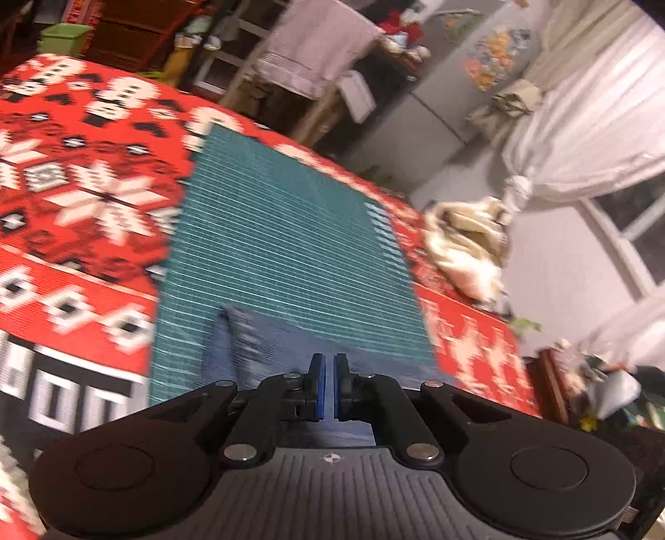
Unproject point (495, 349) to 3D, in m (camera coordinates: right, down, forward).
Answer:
(0.281, 0.104, 0.474)

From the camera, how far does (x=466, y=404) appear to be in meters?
0.082

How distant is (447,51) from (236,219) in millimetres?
1508

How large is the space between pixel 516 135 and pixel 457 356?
146.3 cm

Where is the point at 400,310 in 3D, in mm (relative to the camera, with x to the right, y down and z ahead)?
(78, 24, 348)

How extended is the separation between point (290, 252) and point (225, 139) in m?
0.173

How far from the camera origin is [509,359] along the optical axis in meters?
0.492

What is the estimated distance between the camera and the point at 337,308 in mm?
284

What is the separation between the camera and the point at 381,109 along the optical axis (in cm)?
136.7

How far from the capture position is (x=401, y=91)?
4.184ft

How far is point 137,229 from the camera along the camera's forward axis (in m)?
0.194

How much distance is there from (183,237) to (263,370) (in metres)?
0.124

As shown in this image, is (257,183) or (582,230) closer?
(257,183)

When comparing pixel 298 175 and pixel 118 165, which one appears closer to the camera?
pixel 118 165

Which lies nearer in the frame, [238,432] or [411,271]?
[238,432]

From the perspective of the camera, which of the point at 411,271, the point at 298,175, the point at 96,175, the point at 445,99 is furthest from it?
the point at 445,99

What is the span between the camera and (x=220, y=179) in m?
0.278

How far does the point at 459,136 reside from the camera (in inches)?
58.14

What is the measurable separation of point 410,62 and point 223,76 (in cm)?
99.2

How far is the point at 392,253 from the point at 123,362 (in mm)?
348

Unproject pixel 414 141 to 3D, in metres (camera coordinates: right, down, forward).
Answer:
(0.438, -0.796, 1.486)

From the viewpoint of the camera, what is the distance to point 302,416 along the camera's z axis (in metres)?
0.099

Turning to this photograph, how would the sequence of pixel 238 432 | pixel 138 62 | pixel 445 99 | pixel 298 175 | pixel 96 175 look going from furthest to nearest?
1. pixel 445 99
2. pixel 138 62
3. pixel 298 175
4. pixel 96 175
5. pixel 238 432
